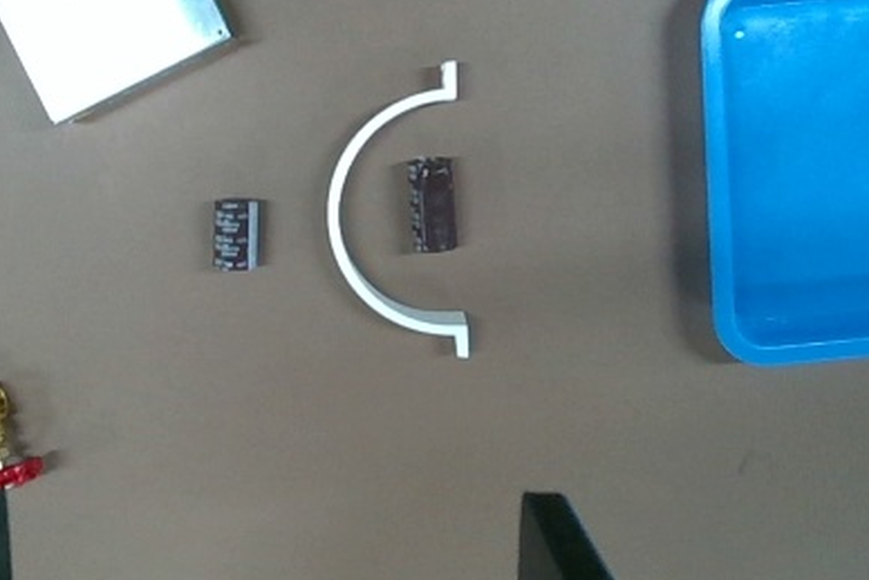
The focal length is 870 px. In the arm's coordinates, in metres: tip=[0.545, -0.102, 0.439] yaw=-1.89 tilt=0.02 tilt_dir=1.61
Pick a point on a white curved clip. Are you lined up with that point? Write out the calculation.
White curved clip: pixel (437, 323)
Spot straight below the gripper: (317, 239)
Offset right in the picture ≈ 0.080 m
Offset up in the picture ≈ -0.056 m
Picture right, in the arm's axes = (cos(yaw), sin(yaw)) = (cos(-1.89), sin(-1.89)) = (-0.314, -0.949)
Picture up, in the arm's axes = (-sin(yaw), cos(yaw)) = (0.949, -0.314)
Move = offset right × picture right + offset up × picture up = 0.080 × (-0.314, -0.949) + (-0.056) × (0.949, -0.314) = (-0.078, -0.058) m
New position = tip + move = (0.545, -0.102) + (-0.078, -0.058) = (0.467, -0.160) m
Distance to move = √((-0.078)² + (-0.058)²) = 0.097 m
Lined up (within 0.02 m)? 0.097 ≥ 0.02, so no
